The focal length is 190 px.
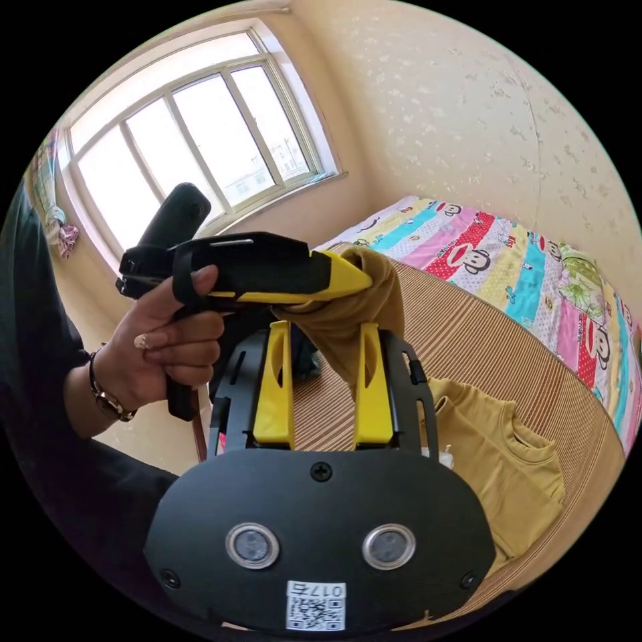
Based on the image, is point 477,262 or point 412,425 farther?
point 477,262

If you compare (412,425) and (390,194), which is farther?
(390,194)

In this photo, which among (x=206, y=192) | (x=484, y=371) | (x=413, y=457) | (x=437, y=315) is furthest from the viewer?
(x=206, y=192)

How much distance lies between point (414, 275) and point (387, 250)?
223mm

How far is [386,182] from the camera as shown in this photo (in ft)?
3.94

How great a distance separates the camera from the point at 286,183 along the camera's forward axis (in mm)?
1229

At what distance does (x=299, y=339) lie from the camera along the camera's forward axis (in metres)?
0.50

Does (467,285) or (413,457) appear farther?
(467,285)

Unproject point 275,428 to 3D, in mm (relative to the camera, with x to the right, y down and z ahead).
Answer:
(-17, 37, 62)

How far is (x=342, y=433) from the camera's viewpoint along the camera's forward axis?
1.266 feet

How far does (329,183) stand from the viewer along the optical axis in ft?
3.88

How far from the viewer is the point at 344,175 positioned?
119.4cm

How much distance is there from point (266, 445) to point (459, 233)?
3.458 ft

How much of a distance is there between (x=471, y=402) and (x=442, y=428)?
3.53 inches

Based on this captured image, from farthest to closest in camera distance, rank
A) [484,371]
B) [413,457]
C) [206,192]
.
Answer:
[206,192], [484,371], [413,457]

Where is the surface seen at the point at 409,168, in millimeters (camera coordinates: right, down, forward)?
(611, -1112, 953)

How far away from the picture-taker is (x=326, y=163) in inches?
46.50

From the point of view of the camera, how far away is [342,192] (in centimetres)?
125.9

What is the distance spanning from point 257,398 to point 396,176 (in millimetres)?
1651

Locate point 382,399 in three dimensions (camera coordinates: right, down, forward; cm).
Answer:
(2.4, 2.9, 7.2)

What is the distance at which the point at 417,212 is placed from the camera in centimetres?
92.9

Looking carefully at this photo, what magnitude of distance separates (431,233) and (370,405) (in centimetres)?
98.7

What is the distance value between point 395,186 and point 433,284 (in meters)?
1.14
